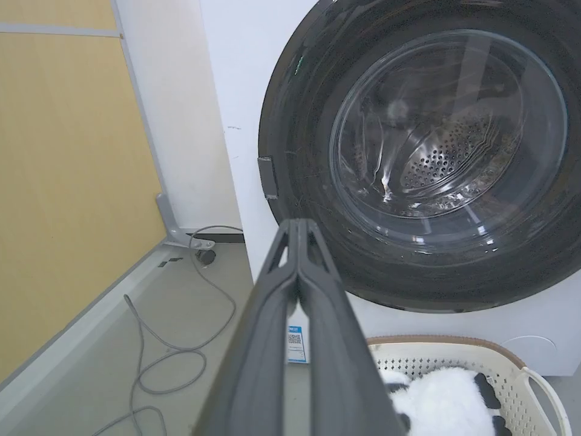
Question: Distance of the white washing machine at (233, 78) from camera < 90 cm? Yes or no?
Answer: Yes

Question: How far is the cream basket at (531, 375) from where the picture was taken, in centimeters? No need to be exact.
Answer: About 42 cm

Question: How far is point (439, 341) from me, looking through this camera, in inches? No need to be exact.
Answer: About 21 in

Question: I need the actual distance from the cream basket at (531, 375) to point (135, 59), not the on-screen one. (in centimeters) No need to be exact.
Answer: About 126 cm

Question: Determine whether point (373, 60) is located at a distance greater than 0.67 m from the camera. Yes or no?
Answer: No

